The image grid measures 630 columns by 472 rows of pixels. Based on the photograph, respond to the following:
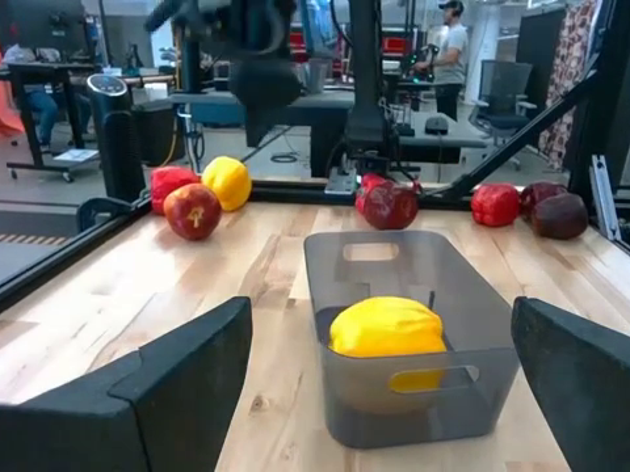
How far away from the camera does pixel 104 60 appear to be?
4625 mm

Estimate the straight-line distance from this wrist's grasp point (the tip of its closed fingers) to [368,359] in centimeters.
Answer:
14.5

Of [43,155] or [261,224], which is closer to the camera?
[261,224]

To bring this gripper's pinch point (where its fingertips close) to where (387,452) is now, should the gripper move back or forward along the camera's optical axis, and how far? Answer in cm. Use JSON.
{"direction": "forward", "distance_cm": 16.6}

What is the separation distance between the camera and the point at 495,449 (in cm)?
27.5

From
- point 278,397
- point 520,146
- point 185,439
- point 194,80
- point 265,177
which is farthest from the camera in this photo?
point 194,80

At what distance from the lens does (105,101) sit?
5.102 ft

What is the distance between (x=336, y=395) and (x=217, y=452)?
0.190 metres

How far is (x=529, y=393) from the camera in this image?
319 millimetres

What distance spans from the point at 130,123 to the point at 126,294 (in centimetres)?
131.0

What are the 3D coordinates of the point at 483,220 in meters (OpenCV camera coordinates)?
(0.270, -0.024, 0.662)

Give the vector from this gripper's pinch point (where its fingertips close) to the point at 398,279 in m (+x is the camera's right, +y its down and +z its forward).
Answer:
(0.070, 0.026, 0.332)

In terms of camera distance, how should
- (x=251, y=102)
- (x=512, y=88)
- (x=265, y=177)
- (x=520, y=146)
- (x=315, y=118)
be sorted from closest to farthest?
(x=251, y=102) < (x=520, y=146) < (x=265, y=177) < (x=315, y=118) < (x=512, y=88)

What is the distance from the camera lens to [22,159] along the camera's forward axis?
14.797ft

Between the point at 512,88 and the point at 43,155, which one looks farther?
the point at 512,88

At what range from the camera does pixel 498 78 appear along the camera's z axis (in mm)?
5088

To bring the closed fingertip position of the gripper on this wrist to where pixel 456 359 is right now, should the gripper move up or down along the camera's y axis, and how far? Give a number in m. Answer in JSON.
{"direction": "down", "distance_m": 0.054}

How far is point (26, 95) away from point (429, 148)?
14.465 ft

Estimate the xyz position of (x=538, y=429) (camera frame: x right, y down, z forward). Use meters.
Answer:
(0.159, 0.138, 0.288)

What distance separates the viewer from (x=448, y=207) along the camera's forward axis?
0.741 meters

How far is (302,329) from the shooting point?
409 millimetres

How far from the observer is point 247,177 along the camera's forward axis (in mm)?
734

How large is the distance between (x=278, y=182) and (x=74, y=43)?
14.728 feet

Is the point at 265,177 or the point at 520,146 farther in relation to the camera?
the point at 265,177

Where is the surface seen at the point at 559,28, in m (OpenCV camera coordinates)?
(2.781, -2.366, 4.615)

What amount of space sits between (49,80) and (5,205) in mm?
1461

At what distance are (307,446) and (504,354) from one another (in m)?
0.142
